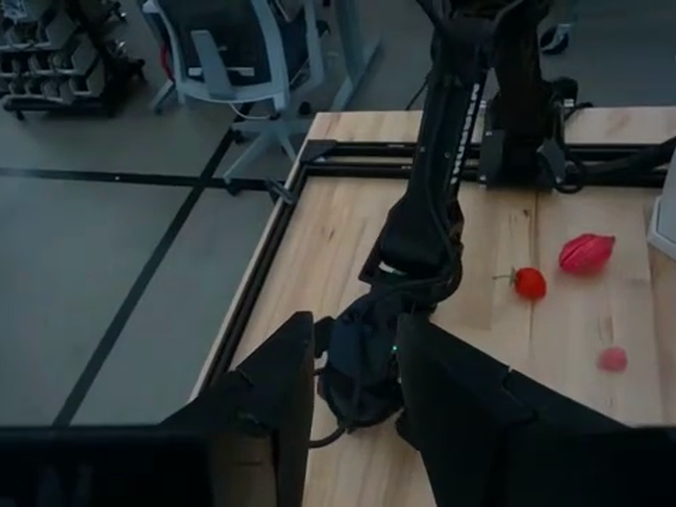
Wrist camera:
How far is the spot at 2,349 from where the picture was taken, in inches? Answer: Close to 72 in.
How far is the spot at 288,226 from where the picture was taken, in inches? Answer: Close to 31 in.
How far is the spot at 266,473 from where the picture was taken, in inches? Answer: Close to 2 in.
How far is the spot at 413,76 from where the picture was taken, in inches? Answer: Close to 98 in.
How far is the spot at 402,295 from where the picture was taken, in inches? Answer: Close to 17 in.
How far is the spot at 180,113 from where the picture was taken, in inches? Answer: Close to 108 in.
